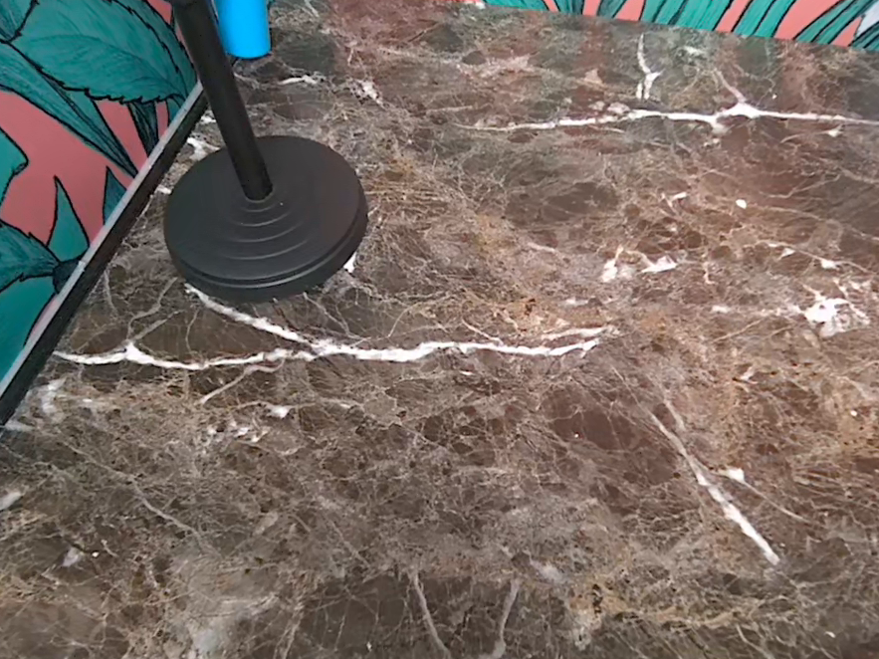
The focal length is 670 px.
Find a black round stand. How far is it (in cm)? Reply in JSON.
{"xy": [254, 251], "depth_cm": 36.3}
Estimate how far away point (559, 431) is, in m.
0.328
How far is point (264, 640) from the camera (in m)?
0.278
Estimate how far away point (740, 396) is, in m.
0.338
